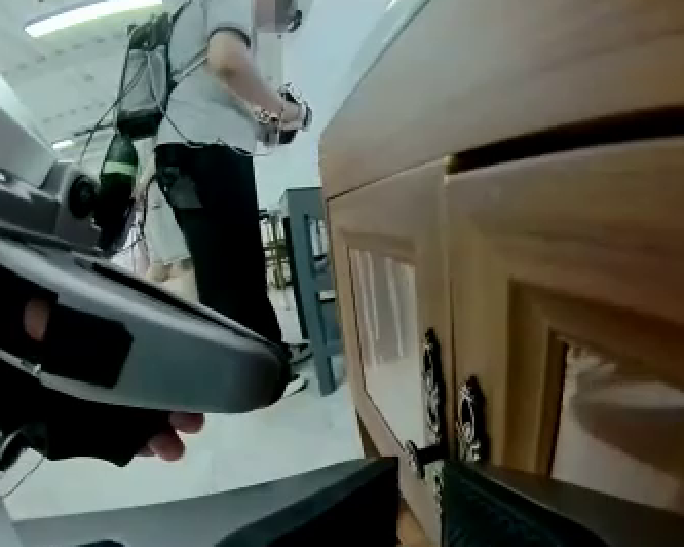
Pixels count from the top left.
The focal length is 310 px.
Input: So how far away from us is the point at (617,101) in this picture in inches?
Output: Approximately 1.8 inches
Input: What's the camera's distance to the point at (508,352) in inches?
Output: Approximately 3.7 inches
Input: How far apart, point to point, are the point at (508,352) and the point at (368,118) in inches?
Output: Approximately 6.8 inches
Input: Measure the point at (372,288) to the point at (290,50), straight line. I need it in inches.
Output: Approximately 139.4 inches
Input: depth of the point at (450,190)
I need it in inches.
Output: Approximately 4.6 inches
